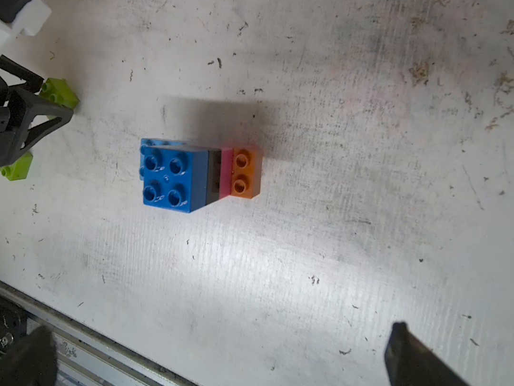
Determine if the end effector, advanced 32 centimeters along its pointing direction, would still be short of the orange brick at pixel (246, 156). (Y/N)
N.
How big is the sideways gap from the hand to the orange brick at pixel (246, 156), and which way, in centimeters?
1.6 centimeters to the right.
